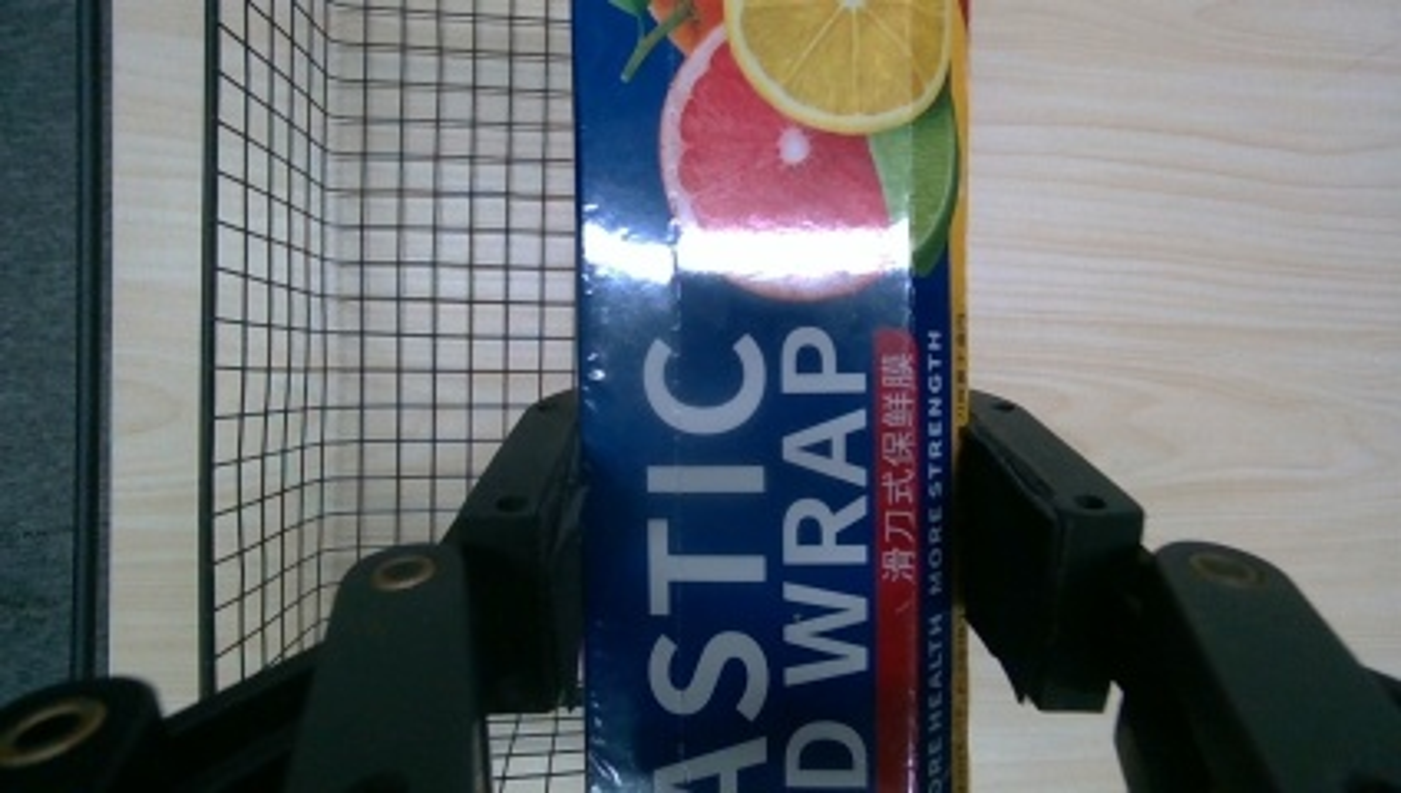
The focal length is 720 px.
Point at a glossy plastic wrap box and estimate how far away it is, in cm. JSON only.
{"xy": [768, 497], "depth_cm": 7.2}
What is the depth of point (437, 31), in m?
0.259
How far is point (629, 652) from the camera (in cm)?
7.1
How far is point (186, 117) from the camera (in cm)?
25.2
